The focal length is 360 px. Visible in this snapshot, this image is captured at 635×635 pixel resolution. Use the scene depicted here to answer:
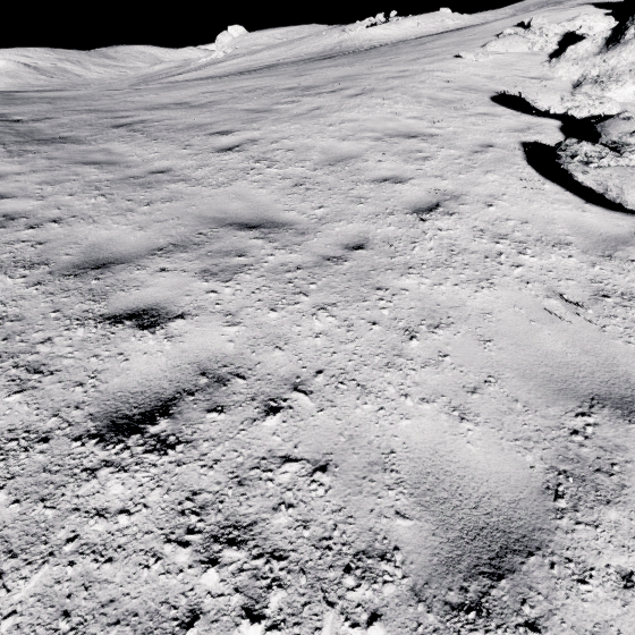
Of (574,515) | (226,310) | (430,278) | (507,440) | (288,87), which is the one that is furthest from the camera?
(288,87)

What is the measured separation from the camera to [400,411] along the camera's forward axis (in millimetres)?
2522

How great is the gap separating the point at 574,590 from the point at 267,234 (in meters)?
4.00

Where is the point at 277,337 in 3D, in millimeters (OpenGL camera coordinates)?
(-324, -159, -3022)

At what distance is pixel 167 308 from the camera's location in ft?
10.8

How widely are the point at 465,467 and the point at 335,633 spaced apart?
1.12 meters

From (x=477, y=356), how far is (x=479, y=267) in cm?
138

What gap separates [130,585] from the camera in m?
1.80

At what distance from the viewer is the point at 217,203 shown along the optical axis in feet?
16.9

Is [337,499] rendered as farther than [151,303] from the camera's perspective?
No

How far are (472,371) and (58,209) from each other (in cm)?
549

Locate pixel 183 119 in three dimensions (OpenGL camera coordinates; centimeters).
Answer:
(-331, 493, -905)

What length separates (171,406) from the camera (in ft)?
8.30

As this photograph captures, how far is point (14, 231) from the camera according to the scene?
4.49 m

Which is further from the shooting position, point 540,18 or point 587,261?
point 540,18

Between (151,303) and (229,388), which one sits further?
(151,303)

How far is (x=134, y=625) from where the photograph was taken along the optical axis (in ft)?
5.58

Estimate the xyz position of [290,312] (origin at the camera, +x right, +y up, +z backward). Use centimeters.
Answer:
(-23, 5, -326)

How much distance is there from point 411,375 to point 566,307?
1895mm

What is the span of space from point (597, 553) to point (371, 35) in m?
48.7

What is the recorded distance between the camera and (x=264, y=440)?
2.35 m

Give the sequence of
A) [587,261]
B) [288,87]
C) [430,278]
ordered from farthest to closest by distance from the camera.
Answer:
[288,87]
[587,261]
[430,278]

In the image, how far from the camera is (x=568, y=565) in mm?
1865
